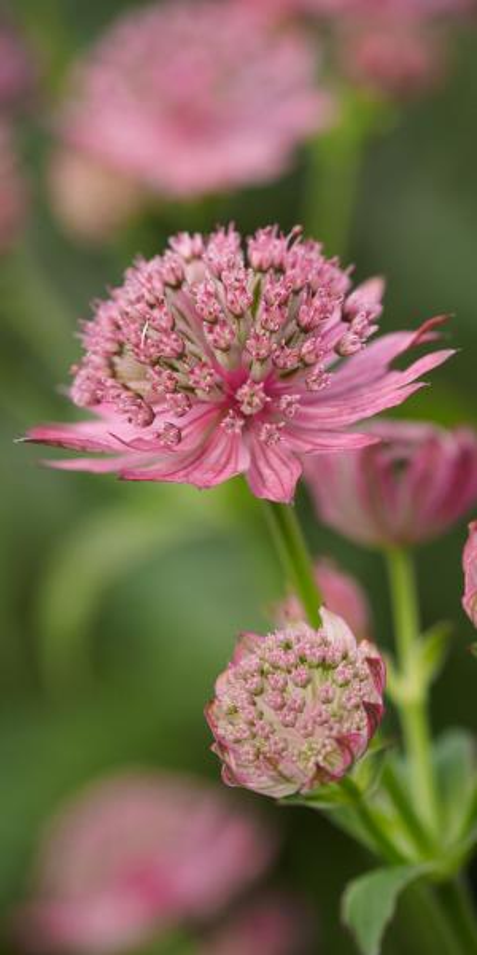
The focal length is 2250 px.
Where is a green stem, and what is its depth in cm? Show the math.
Location: (412, 688)
Edges: (396, 548), (431, 828)
Apparent span = √((431 − 396)² + (828 − 548)²) = 282 px
Actual span ≈ 2.1 cm
Distance = focal length × actual span / apparent span = 2250 × 2.1 / 282 = 16.8 cm
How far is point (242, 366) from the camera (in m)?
0.15
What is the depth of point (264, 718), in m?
0.14
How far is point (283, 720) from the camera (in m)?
0.14
